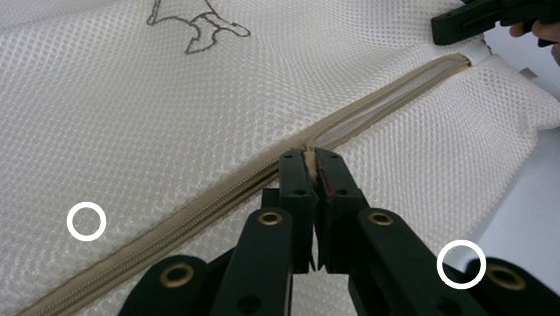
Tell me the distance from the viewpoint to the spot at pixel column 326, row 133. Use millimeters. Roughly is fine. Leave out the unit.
163
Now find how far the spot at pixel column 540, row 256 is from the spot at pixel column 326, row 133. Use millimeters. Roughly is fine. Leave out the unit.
167
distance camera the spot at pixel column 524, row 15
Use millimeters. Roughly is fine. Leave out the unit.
194
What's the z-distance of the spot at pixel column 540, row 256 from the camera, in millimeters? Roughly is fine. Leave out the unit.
188
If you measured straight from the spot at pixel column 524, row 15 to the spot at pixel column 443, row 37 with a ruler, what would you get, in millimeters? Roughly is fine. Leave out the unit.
49
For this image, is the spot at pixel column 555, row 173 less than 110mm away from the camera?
no
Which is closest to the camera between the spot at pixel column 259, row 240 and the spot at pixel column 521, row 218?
spot at pixel column 259, row 240
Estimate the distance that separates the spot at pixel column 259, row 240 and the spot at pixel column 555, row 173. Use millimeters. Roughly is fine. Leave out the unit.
280
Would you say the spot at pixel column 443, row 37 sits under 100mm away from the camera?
no
